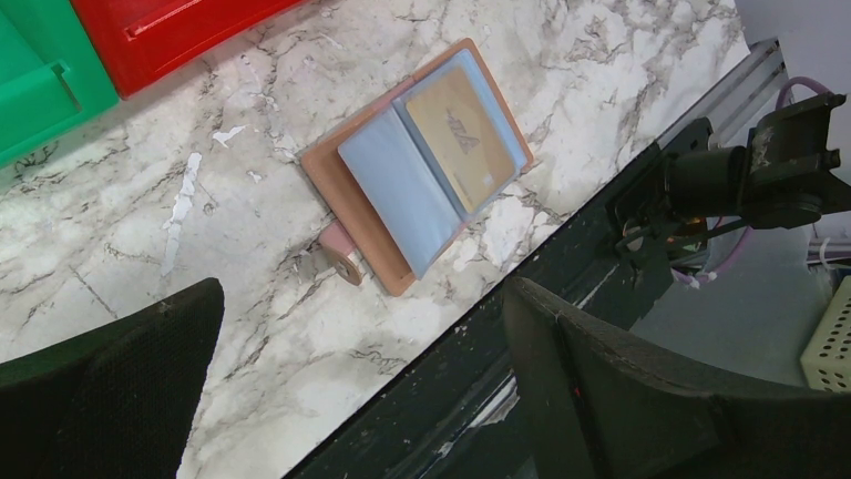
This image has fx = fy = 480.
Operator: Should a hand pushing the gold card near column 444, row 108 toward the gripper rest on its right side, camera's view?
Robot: yes
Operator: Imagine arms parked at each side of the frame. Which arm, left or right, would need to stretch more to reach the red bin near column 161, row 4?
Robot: right
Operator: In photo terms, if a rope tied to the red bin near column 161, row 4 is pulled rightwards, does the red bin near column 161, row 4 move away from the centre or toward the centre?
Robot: toward the centre
